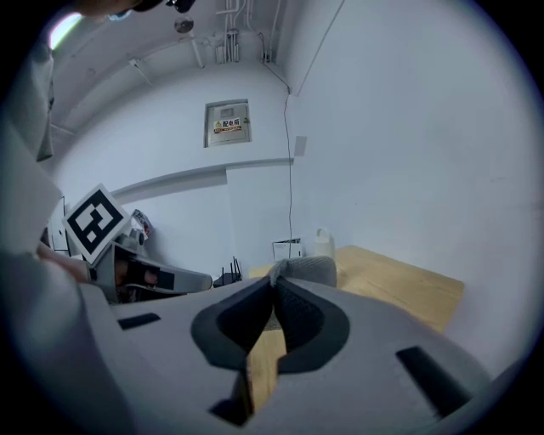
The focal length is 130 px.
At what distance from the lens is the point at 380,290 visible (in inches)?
11.10

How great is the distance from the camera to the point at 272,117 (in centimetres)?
111.8

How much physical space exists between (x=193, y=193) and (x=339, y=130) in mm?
1338

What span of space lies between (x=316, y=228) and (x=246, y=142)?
1022mm

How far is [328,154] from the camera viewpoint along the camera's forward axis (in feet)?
2.587

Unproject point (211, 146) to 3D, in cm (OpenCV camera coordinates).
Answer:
(-60.1, -65.4, 108.1)

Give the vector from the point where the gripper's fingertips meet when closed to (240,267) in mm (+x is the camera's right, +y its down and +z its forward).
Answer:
(-309, 461, 1063)

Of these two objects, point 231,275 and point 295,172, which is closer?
point 231,275

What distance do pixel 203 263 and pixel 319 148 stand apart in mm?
1511

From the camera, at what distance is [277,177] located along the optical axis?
3.928 feet

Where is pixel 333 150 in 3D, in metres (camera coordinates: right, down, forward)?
(0.385, -0.408, 0.731)

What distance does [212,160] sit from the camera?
1048mm

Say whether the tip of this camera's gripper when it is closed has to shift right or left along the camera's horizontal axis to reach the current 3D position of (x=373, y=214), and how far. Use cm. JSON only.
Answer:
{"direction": "right", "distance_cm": 48.6}

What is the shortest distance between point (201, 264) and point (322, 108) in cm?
173.8

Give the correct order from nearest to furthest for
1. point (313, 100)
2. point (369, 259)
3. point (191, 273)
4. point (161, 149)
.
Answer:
point (191, 273) < point (369, 259) < point (313, 100) < point (161, 149)

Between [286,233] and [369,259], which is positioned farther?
[286,233]

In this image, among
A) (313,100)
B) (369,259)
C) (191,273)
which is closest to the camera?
(191,273)

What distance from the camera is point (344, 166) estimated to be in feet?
2.191

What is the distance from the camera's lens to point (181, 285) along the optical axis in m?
0.119

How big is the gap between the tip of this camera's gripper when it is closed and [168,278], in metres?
0.109

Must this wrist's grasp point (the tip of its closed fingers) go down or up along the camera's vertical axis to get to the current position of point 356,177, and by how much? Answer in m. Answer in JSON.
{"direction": "up", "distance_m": 0.249}

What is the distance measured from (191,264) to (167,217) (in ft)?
1.827

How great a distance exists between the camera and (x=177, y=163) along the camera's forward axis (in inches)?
39.25

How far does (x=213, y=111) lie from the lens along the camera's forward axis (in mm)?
1065

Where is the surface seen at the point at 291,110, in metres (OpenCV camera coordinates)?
(0.174, -0.994, 1.018)

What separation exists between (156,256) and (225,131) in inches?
60.25

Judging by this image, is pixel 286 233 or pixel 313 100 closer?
pixel 313 100
